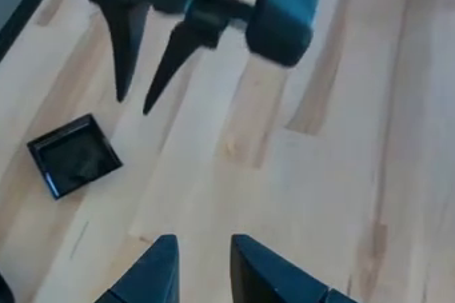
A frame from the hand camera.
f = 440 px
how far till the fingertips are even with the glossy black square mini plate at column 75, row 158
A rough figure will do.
Approx. 26 centimetres.
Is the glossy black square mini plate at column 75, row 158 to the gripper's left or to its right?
Left.
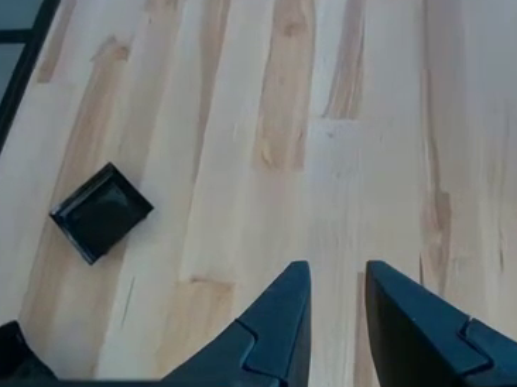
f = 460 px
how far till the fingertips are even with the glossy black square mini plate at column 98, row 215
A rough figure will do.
Approx. 24 centimetres.
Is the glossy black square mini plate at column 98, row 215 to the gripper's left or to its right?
Left.
